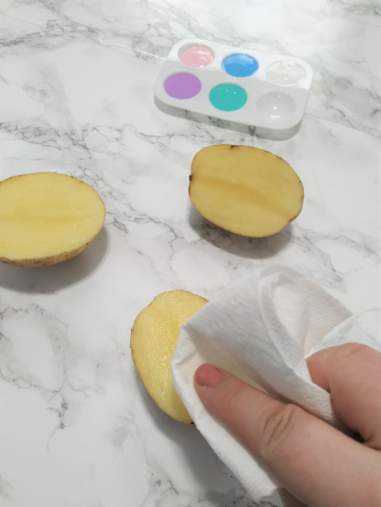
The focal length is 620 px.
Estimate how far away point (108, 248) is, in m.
0.446
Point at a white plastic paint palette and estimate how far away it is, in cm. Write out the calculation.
Position in the image: (235, 83)
Edges: (159, 72), (307, 95)
Span in the image = √((307 - 159)² + (95 - 72)²) = 150 px
Physical span ≈ 12.3 cm
Depth = focal length × physical span / span in the image = 620 × 12.3 / 150 = 50.8 cm
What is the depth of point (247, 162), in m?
0.446
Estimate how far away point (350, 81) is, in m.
0.543
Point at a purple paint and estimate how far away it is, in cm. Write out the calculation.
Position in the image: (182, 86)
Edges: (164, 86), (200, 85)
Span in the image = √((200 - 164)² + (86 - 85)²) = 36 px
Physical span ≈ 3.0 cm
Depth = focal length × physical span / span in the image = 620 × 3.0 / 36 = 51.7 cm
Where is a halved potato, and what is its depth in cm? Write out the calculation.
Position in the image: (162, 346)
Edges: (158, 406), (165, 292)
Span in the image = √((165 - 158)² + (406 - 292)²) = 114 px
Physical span ≈ 7.2 cm
Depth = focal length × physical span / span in the image = 620 × 7.2 / 114 = 39.2 cm
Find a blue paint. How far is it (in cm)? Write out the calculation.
Position in the image: (240, 65)
Edges: (222, 64), (257, 66)
Span in the image = √((257 - 222)² + (66 - 64)²) = 35 px
Physical span ≈ 2.9 cm
Depth = focal length × physical span / span in the image = 620 × 2.9 / 35 = 51.4 cm
